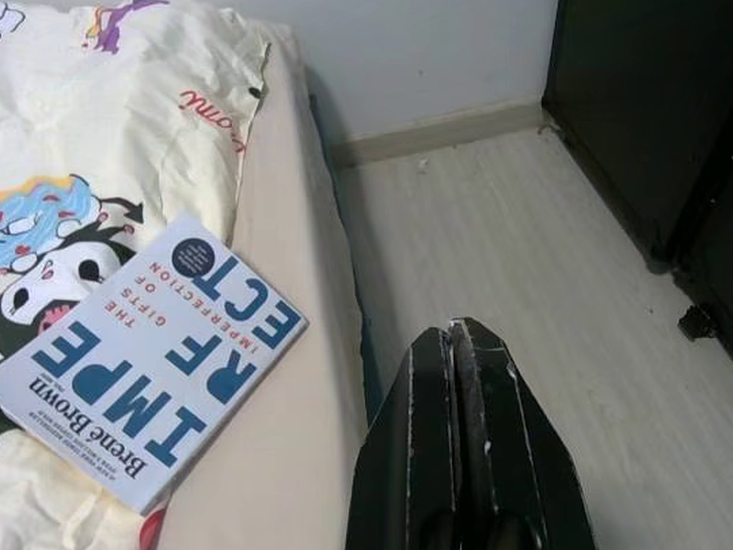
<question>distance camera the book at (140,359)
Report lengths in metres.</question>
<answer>approximately 0.447 m</answer>
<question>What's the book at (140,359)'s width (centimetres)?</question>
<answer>approximately 20.2 cm</answer>
